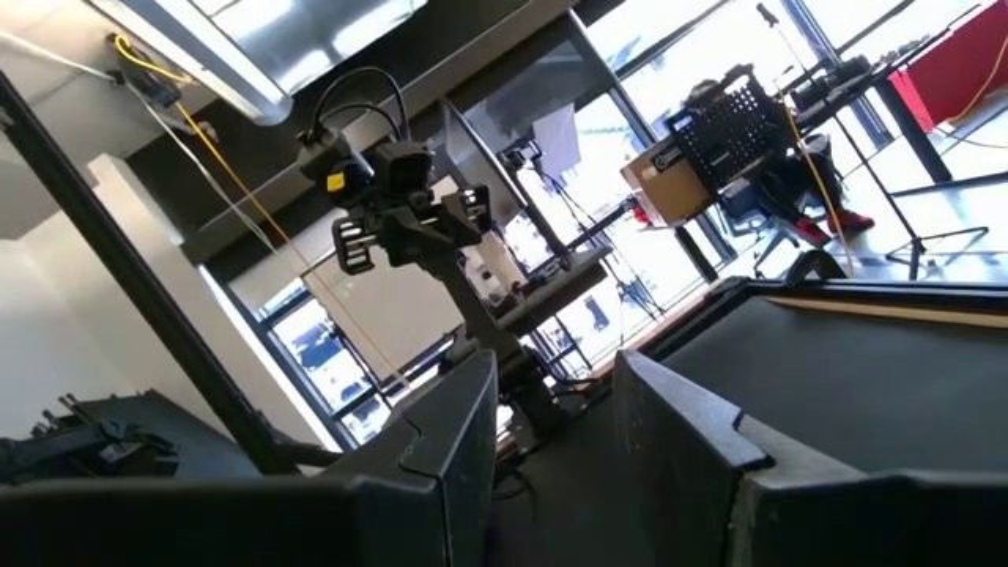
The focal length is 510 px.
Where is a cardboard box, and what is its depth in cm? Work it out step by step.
Pixel: (659, 174)
Edge pixels: (644, 151), (689, 220)
Apparent span = √((689 - 644)² + (220 - 151)²) = 82 px
Actual span ≈ 38.5 cm
Distance from the camera = focal length × actual span / apparent span = 510 × 38.5 / 82 = 239.5 cm
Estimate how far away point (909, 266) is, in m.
2.28
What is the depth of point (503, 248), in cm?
174.0
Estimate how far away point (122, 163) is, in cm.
343.4
